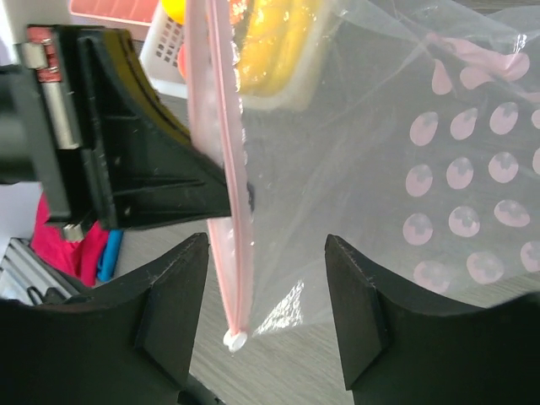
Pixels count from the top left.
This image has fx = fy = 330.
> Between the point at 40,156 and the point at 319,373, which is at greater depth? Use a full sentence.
Of the pair the point at 40,156 and the point at 319,373, the one farther out is the point at 319,373.
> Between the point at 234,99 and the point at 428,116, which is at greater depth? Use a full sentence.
Of the pair the point at 234,99 and the point at 428,116, the one farther out is the point at 428,116.
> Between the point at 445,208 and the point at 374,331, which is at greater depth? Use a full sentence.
Of the pair the point at 445,208 and the point at 374,331, the one farther out is the point at 445,208.
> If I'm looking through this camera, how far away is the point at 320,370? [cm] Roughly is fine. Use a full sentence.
Looking through the camera, the point at 320,370 is about 37 centimeters away.
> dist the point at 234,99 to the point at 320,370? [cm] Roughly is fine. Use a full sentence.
The direct distance between the point at 234,99 and the point at 320,370 works out to 33 centimeters.
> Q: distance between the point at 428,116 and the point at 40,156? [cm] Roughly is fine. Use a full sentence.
The point at 40,156 lies at a distance from the point at 428,116 of about 35 centimeters.
